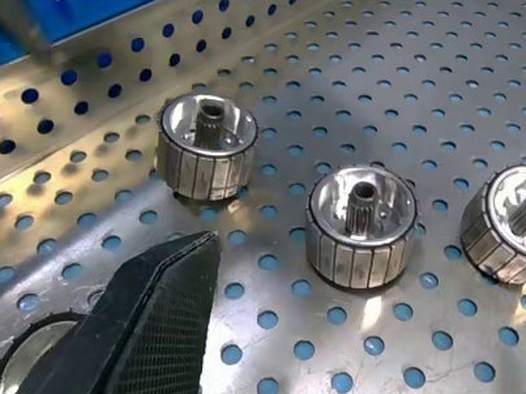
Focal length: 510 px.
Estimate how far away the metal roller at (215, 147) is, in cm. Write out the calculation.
Actual span ≈ 3.2 cm
Edge pixels: (158, 143), (253, 151)
Apparent span = √((253 − 158)² + (151 − 143)²) = 95 px
Distance from the camera = focal length × actual span / apparent span = 510 × 3.2 / 95 = 17.2 cm
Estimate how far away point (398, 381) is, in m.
0.15
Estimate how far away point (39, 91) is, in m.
0.19
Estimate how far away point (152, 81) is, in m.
0.23
